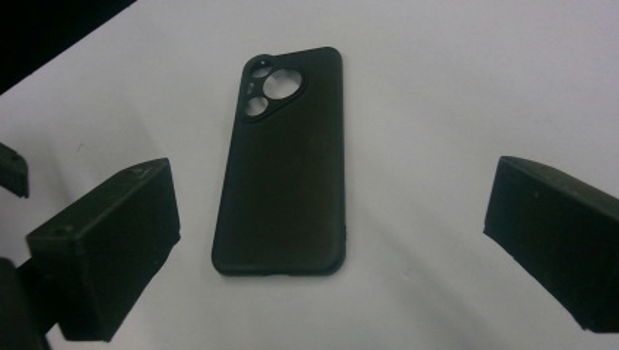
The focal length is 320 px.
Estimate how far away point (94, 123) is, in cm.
27.8
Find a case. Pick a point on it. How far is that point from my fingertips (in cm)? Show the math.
Where the fingertips would meet: at (334, 193), depth ≈ 11.2 cm
Case: at (283, 164), depth ≈ 19.9 cm
Ahead = object depth − fingertip depth = 19.9 − 11.2 = 8.7 cm
Right of the fingertips ≈ -2.4 cm
Down from the fingertips ≈ -1.3 cm
Distance = √(ahead² + right² + down²) = √(8.7² + (-2.4)² + (-1.3)²) = 9.1 cm
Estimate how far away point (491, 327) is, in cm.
14.3
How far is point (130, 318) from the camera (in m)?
0.187
